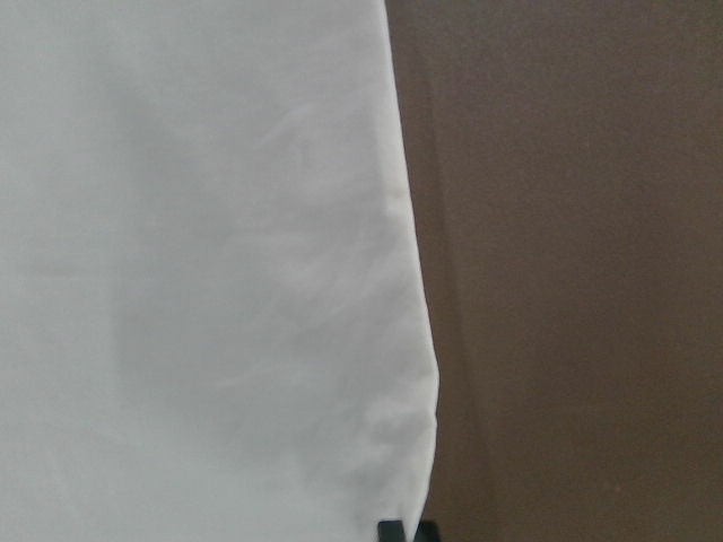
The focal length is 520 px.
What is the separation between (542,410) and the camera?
157 mm

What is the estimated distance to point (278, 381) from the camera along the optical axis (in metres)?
0.164

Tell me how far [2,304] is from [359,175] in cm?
12.7

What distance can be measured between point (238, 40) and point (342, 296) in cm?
9.0

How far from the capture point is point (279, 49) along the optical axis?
0.169 metres

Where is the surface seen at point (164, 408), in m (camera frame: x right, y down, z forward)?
(-0.064, 0.045, 0.168)

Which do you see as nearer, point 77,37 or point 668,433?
point 668,433

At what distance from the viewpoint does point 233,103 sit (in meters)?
0.169

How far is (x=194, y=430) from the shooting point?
0.546ft

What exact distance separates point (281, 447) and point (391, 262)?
6.7cm

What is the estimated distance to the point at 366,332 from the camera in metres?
0.162

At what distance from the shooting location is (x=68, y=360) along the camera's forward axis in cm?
17.2

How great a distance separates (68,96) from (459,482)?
178 millimetres

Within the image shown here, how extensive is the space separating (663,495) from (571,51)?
0.136m

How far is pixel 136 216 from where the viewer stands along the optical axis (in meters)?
0.171

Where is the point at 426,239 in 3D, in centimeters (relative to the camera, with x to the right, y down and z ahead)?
(2.0, -0.9, 16.2)

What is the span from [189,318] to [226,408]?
0.101ft

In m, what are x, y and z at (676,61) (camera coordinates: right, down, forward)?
(0.094, -0.063, 0.157)

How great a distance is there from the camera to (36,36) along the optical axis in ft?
0.578
